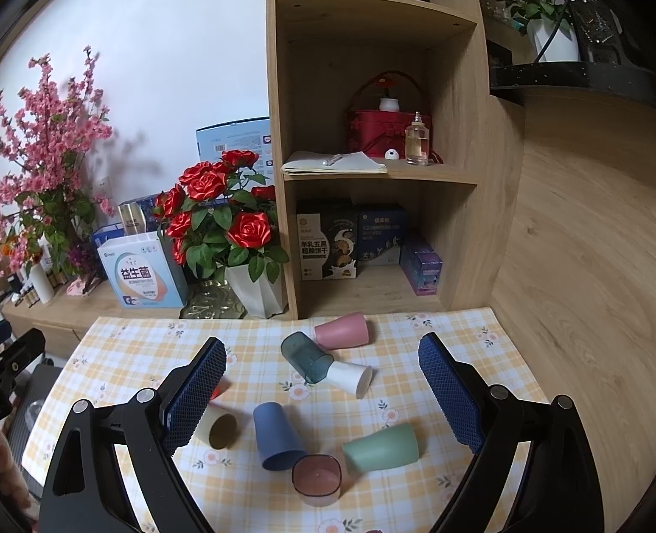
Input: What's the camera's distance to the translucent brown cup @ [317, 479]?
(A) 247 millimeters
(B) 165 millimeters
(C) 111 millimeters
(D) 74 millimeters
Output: (A) 247 millimeters
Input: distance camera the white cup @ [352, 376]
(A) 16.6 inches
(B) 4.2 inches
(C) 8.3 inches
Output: (A) 16.6 inches
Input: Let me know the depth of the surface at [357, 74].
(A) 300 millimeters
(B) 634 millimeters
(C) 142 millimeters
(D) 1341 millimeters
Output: (B) 634 millimeters
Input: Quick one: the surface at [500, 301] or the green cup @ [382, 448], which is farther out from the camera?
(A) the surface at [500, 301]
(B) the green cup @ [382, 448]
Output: (A) the surface at [500, 301]
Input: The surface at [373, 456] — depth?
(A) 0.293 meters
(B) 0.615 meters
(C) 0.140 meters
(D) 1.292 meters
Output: (A) 0.293 meters
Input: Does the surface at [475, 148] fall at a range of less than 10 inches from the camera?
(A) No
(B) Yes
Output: (A) No
